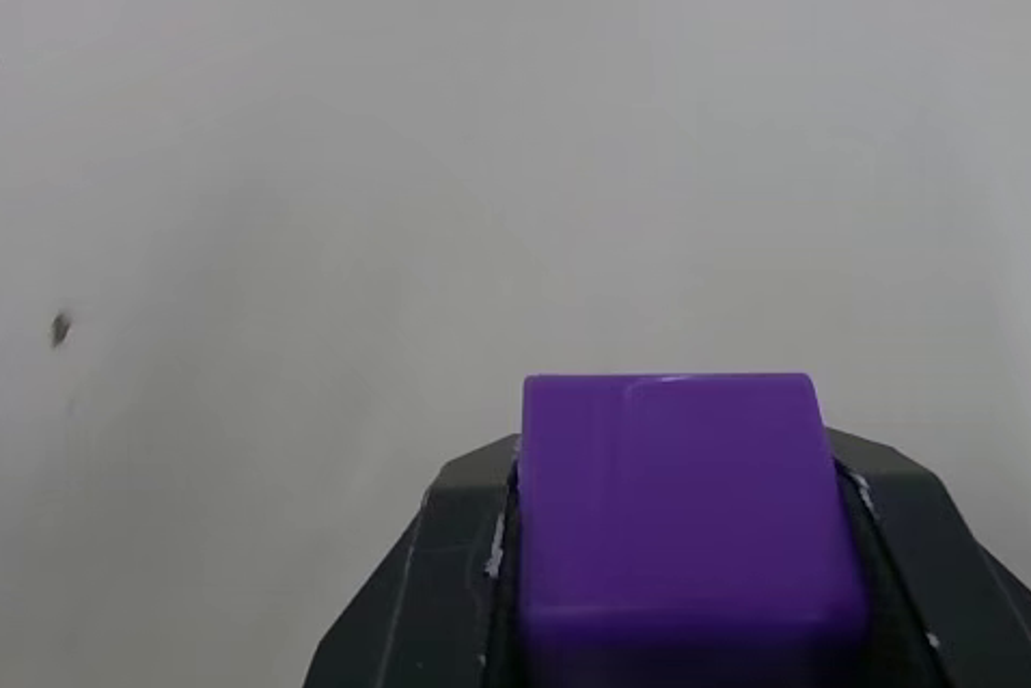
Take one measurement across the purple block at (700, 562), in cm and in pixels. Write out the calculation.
Real size ≈ 2.8 cm
Edges: (522, 566), (854, 560)
Size in pixels = √((854 − 522)² + (566 − 560)²) = 332 px
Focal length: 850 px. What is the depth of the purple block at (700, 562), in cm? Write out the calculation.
Distance = focal length × real size ÷ size in pixels = 850 × 2.8 ÷ 332 = 7.2 cm
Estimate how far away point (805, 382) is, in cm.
8.3
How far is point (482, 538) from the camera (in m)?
0.068
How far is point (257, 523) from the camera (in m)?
0.106
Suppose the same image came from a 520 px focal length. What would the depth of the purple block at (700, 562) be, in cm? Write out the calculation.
Distance = focal length × real size ÷ size in pixels = 520 × 2.8 ÷ 332 = 4.4 cm
